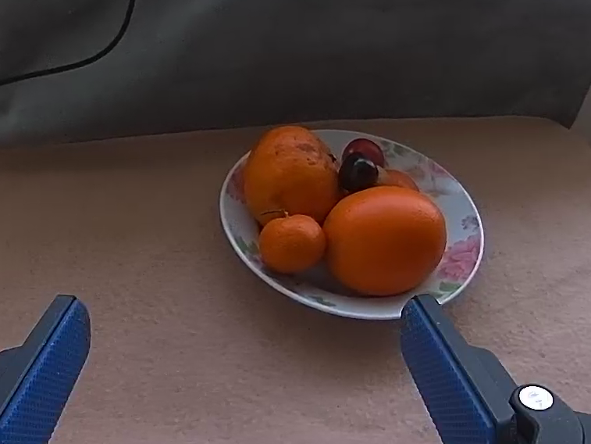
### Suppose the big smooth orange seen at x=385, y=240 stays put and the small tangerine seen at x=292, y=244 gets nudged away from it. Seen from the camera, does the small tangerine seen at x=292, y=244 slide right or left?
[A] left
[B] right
A

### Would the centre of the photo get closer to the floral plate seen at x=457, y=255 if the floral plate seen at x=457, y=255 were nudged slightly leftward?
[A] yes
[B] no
A

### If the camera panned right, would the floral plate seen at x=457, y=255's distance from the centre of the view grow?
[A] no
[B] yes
A

